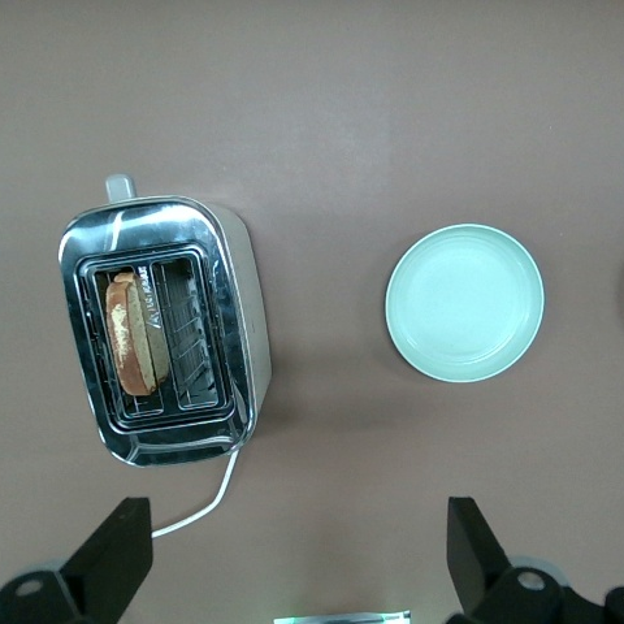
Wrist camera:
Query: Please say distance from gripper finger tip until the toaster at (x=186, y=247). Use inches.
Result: 12.8in
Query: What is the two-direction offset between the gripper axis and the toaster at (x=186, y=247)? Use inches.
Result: left: 4.7in, up: 3.9in
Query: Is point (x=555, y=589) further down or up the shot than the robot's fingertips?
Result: down
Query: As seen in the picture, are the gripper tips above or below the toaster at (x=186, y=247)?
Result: below
